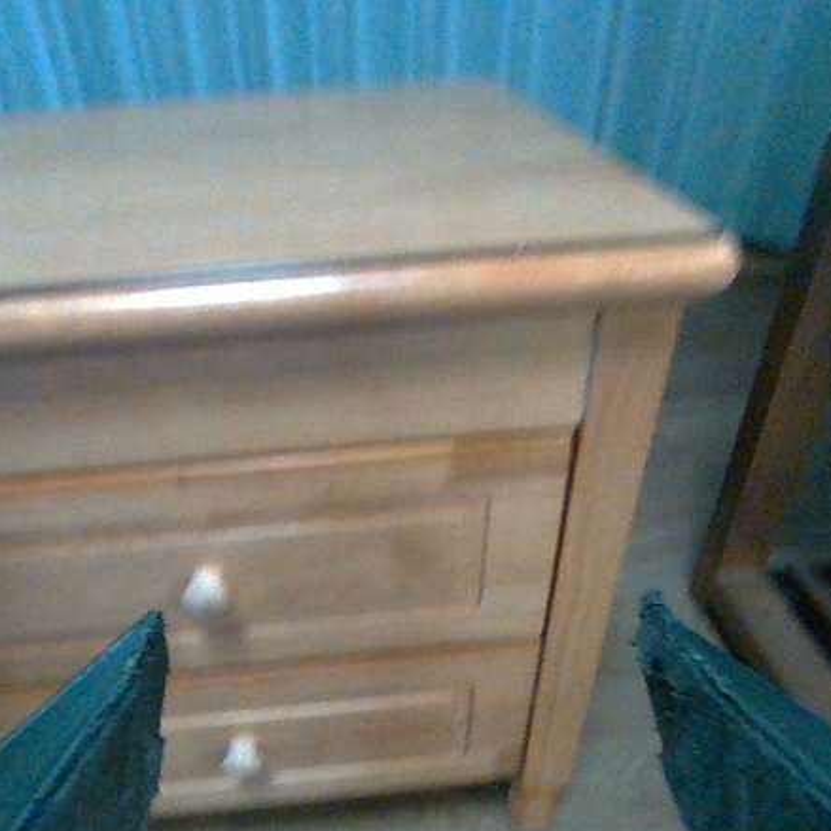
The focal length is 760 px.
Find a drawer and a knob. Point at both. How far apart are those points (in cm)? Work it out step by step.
Drawer: at (377, 548), depth ≈ 40.4 cm
Knob: at (205, 599), depth ≈ 40.1 cm
Gap in the image plane ≈ 9.6 cm
Depth gap = 40.4 - 40.1 = 0.3 cm
Straight-line distance = √(gap in the image plane² + depth gap²) = √(9.6² + 0.3²) = 9.6 cm
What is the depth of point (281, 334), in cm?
31.9
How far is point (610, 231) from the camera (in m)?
0.324
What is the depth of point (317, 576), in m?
0.412
